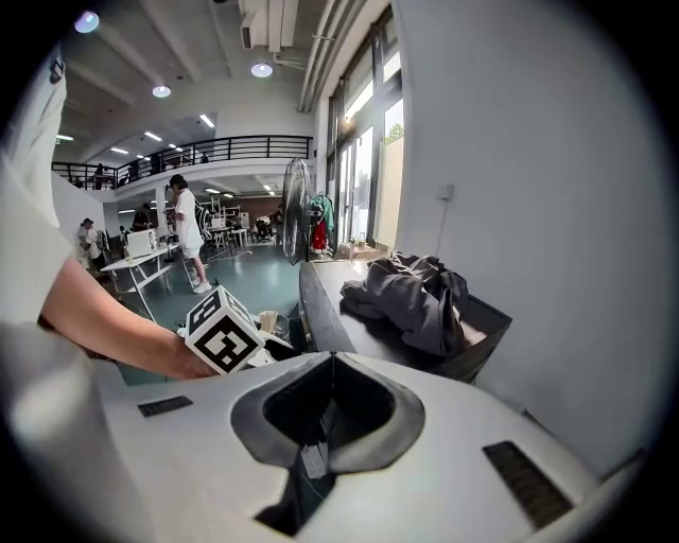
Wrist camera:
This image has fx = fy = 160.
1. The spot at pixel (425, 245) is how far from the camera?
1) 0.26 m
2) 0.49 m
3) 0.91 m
3
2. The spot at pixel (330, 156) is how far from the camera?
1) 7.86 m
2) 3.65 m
2
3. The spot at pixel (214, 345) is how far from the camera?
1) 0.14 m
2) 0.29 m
1
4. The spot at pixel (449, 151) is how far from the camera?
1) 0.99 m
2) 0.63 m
2
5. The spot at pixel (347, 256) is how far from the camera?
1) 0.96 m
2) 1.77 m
2
